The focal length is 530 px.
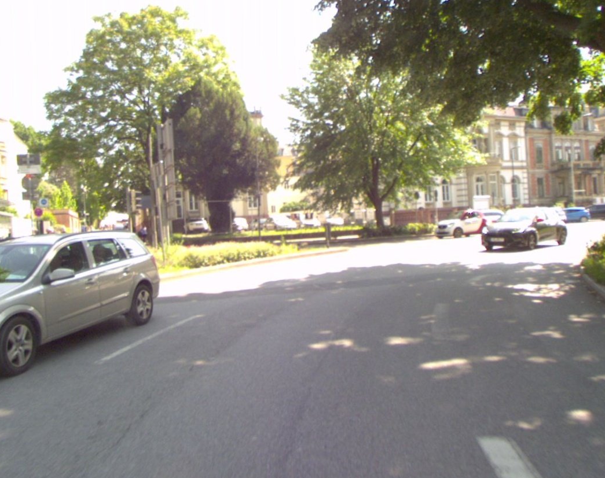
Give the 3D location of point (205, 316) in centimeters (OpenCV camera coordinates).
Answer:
(-178, 140, 939)

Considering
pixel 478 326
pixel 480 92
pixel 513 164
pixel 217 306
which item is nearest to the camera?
pixel 478 326

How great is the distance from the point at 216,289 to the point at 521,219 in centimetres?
1398

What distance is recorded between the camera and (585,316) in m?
8.50

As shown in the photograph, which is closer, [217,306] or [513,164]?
[217,306]

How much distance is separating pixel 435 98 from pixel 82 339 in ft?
46.3

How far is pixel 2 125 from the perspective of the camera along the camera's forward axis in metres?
61.7

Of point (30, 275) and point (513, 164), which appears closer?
point (30, 275)

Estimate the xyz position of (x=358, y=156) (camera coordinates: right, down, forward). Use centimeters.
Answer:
(331, -508, 3274)

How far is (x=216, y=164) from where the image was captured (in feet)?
128

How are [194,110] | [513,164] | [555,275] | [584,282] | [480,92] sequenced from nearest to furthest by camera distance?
[584,282]
[555,275]
[480,92]
[194,110]
[513,164]

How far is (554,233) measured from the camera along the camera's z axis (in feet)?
65.9

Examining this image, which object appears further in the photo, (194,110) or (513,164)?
(513,164)

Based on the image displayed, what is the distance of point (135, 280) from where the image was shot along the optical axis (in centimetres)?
772

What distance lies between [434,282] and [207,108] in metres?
29.8

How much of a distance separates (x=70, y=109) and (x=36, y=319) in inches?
1734

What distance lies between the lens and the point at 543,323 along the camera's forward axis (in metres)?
7.97

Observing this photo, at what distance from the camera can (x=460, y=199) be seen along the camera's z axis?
57.7 m

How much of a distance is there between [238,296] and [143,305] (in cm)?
404

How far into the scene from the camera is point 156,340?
24.7ft

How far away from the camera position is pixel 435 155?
3166 cm

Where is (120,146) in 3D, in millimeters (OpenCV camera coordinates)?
(-17563, -8772, 48894)

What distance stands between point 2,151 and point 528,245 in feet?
198
